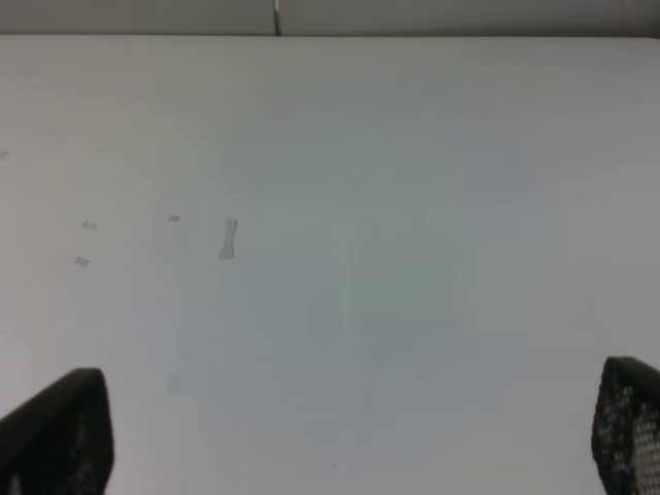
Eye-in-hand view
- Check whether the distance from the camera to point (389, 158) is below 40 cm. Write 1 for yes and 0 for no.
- 0
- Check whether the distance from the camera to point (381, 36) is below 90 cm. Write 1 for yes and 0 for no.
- 1
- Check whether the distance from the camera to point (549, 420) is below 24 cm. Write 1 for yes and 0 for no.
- 0
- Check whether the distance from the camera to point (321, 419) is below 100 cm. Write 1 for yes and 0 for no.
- 1
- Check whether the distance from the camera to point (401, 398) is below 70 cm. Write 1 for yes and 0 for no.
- 1
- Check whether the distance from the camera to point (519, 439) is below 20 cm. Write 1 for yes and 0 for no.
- 0
